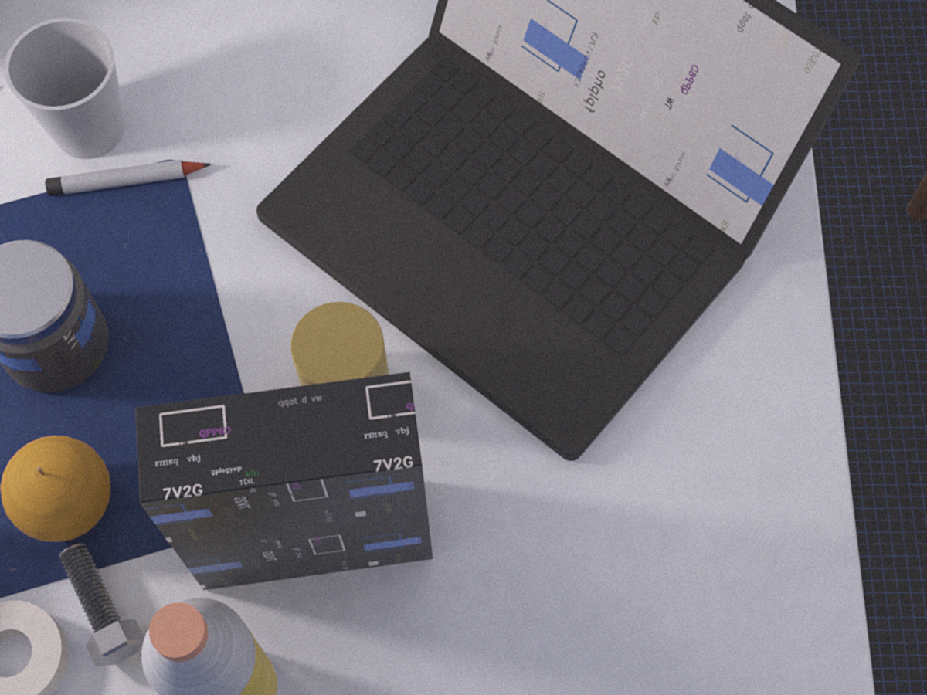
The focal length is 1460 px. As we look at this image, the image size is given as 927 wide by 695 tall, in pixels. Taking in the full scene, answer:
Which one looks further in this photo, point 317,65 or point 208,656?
point 317,65

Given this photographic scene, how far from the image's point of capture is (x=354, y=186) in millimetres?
1105

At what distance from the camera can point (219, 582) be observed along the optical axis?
0.983 m

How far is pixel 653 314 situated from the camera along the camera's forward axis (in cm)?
106.0

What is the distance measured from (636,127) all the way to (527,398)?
21.9 cm

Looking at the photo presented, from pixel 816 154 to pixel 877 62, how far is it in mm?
161

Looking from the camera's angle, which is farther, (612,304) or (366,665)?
(612,304)

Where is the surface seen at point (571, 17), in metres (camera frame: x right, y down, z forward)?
(0.078, -0.240, 1.061)

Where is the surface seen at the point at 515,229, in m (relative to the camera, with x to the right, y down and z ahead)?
(0.039, -0.088, 1.088)

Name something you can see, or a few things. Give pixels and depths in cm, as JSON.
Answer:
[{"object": "cup", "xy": [66, 78], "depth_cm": 112.3}, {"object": "marker", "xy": [121, 177], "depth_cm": 110.8}]

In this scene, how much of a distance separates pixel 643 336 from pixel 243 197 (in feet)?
1.059

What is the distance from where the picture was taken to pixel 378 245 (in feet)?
3.560

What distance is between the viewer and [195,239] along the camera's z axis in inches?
43.36

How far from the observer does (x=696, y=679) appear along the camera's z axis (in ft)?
3.183

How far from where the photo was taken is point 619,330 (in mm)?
1055

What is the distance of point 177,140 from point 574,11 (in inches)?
12.75

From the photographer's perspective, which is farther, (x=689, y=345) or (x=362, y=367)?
(x=689, y=345)

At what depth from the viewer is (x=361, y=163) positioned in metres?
1.113
